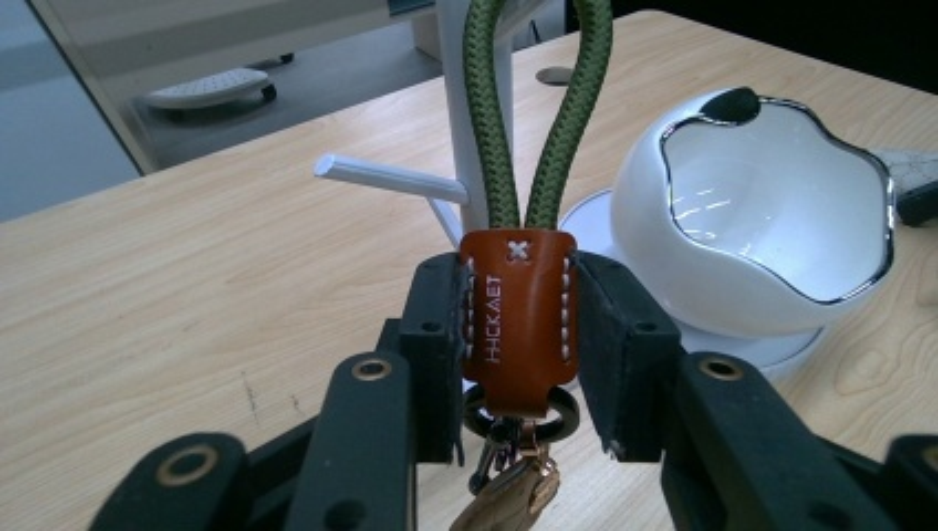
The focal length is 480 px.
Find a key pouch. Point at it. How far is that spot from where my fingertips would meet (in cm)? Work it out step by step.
Where the fingertips would meet: at (510, 297), depth ≈ 11.4 cm
Key pouch: at (518, 304), depth ≈ 9.5 cm
Ahead = object depth − fingertip depth = 9.5 − 11.4 = -1.9 cm
Right of the fingertips ≈ 0.0 cm
Down from the fingertips ≈ 0.0 cm
Straight-line distance = √(ahead² + right² + down²) = √((-1.9)² + 0.0² + 0.0²) = 1.9 cm
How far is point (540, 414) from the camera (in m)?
0.095
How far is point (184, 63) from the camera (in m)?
1.248
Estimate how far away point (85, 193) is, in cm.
125.3
